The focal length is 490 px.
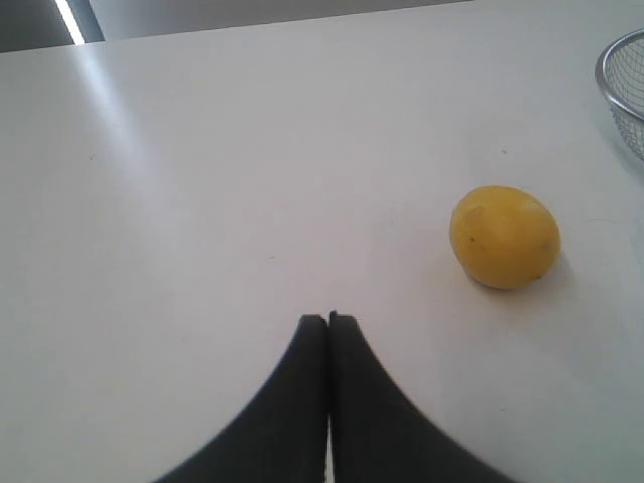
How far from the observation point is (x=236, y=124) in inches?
19.34

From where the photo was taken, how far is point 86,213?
1.304 ft

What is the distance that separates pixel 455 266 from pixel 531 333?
61 mm

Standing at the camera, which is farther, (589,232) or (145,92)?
(145,92)

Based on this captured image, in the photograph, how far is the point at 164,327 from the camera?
0.974 ft

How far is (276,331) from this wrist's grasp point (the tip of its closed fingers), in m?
0.171

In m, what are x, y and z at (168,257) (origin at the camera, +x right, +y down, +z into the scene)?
(-0.106, 0.026, 0.346)

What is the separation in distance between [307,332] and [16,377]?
0.251 metres

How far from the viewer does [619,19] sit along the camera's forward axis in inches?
23.08

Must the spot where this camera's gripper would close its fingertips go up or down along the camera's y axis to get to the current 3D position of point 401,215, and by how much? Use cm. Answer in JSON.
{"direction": "up", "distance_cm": 3.4}

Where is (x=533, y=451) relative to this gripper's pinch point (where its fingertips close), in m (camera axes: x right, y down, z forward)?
(0.092, 0.070, 0.100)

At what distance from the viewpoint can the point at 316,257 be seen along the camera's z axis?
330 mm

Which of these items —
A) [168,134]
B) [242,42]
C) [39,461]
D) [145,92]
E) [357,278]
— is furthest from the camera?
[242,42]

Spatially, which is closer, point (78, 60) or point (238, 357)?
point (238, 357)

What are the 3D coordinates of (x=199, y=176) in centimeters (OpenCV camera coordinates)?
(-10.3, -3.6, 42.3)

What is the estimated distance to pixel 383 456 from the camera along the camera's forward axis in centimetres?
6.4

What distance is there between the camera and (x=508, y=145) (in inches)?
16.05

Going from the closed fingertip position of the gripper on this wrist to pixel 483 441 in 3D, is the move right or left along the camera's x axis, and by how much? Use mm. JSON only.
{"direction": "right", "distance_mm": 72}

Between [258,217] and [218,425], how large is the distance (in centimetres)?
16.1

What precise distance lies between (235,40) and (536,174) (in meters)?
0.469

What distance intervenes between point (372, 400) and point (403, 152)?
354mm

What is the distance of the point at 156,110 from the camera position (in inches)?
21.04

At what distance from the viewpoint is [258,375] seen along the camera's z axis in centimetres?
26.4

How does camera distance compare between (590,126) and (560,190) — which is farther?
(590,126)

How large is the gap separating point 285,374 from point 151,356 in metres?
0.219

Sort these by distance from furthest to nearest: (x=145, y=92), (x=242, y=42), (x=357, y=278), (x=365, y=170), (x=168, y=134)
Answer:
(x=242, y=42)
(x=145, y=92)
(x=168, y=134)
(x=365, y=170)
(x=357, y=278)

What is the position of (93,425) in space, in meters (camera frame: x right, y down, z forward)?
(-0.115, 0.104, 0.252)
